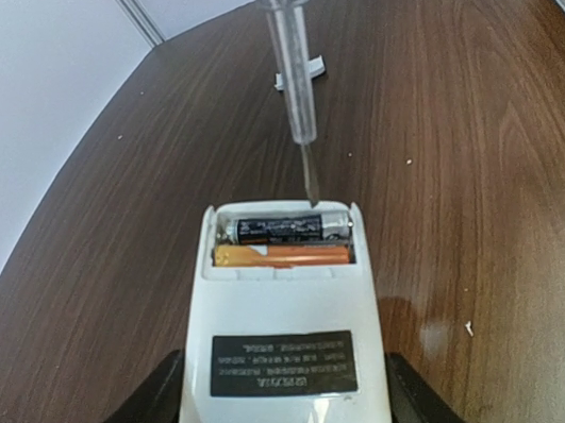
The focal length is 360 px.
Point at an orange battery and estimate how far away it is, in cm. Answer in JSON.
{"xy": [231, 255], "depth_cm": 11.1}
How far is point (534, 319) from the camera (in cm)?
12.1
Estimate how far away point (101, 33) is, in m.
0.637
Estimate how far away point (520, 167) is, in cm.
16.9
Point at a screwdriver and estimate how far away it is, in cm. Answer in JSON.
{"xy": [283, 0], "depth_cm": 7.0}
